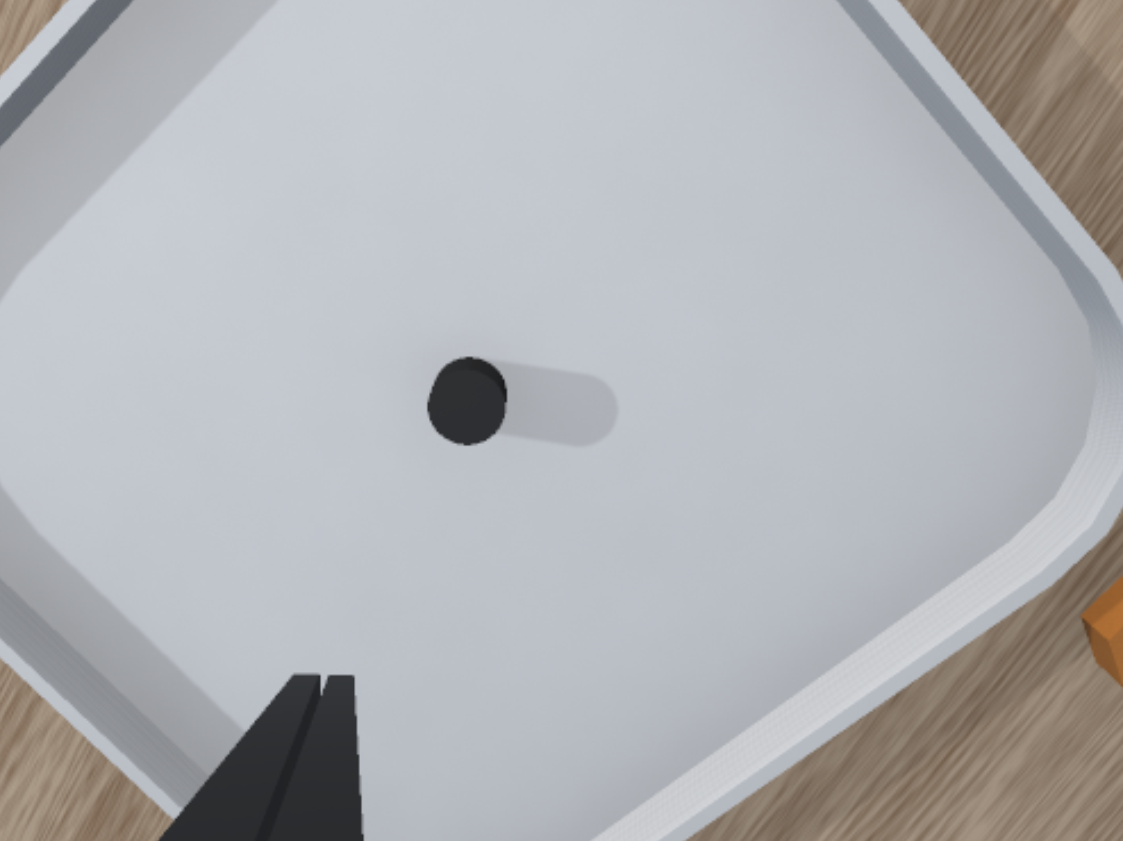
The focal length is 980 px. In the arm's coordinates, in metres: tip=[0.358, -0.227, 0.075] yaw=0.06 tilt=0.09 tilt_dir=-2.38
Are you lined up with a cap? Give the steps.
Cap: pixel (467, 401)
Going straight down, the gripper lands at: (450, 352)
Gap right in the picture ≈ 0.005 m
Gap up in the picture ≈ -0.009 m
Picture right, in the arm's axes = (cos(yaw), sin(yaw)) = (cos(0.06), sin(0.06)) = (0.998, 0.060)
Picture up, in the arm's axes = (-sin(yaw), cos(yaw)) = (-0.060, 0.998)
Move = gap right × picture right + gap up × picture up = 0.005 × (0.998, 0.060) + (-0.009) × (-0.060, 0.998) = (0.006, -0.009) m
Goal = tip + move = (0.358, -0.227) + (0.006, -0.009) = (0.364, -0.236) m
Length of the move = √(0.006² + (-0.009)²) = 0.011 m
Lined up (within 0.02 m)? 0.011 < 0.02, so yes
